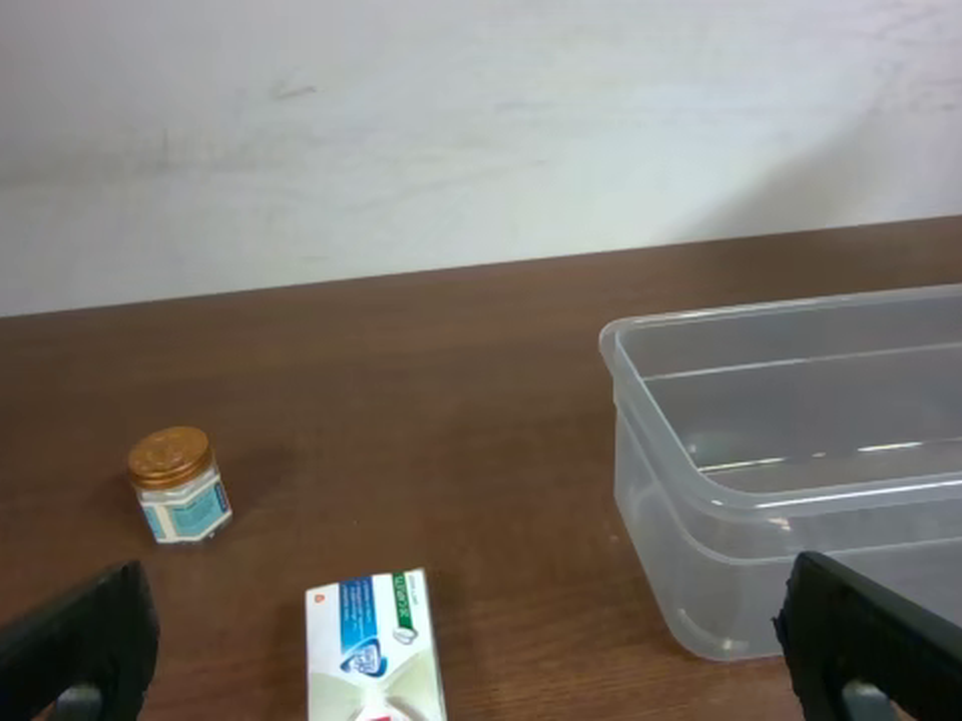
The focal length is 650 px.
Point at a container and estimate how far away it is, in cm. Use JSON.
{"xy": [876, 429], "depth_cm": 34.7}
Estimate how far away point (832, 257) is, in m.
0.609
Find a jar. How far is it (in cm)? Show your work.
Pixel: (177, 481)
Edges: (161, 430), (194, 541)
Span in pixels = √((194 − 161)² + (541 − 430)²) = 116 px
True span ≈ 6.0 cm
Distance from the camera = focal length × true span / span in pixels = 650 × 6.0 / 116 = 33.6 cm
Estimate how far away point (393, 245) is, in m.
0.621
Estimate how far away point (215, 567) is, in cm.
32.3
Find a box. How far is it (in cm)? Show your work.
Pixel: (373, 649)
Edges: (307, 649), (433, 644)
Span in pixels = √((433 − 307)² + (649 − 644)²) = 126 px
True span ≈ 4.9 cm
Distance from the camera = focal length × true span / span in pixels = 650 × 4.9 / 126 = 25.3 cm
